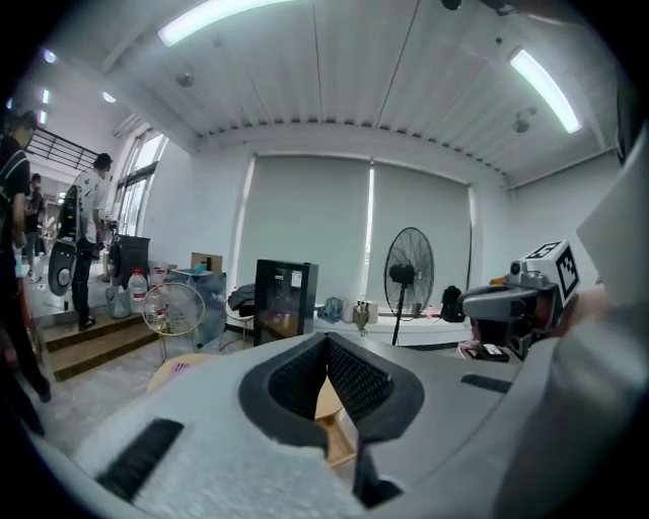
- what depth is the surface at (202,179) at
- 185 cm
- If I'm looking through this camera, how far away is the surface at (235,140)?
- 178 cm
- Please report the distance between the lens and the surface at (325,296).
- 200 cm
- Estimate the distance between the camera and the surface at (255,146).
- 190 cm
- I'm wondering how far the surface at (255,146) is from the surface at (227,189).
- 78 cm
- What is the distance between the camera and the surface at (234,229)?
- 189 cm
